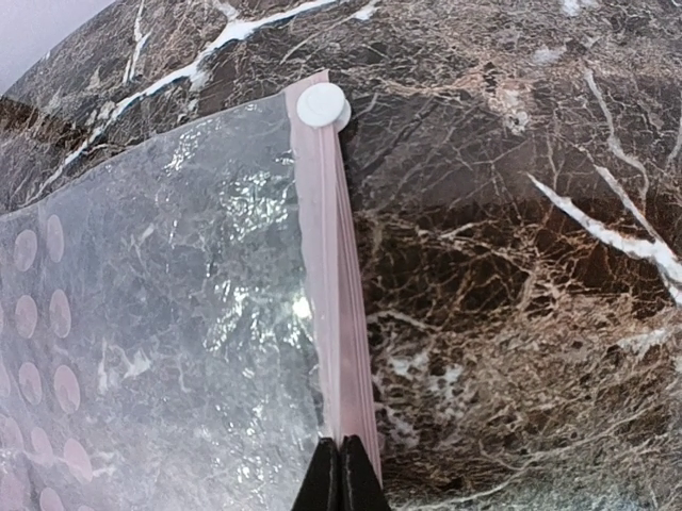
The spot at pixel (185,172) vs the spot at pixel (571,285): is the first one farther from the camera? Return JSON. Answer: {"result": true}
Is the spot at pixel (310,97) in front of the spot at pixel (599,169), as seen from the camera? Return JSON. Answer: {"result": false}
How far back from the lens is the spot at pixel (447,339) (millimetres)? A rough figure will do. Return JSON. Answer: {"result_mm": 98}
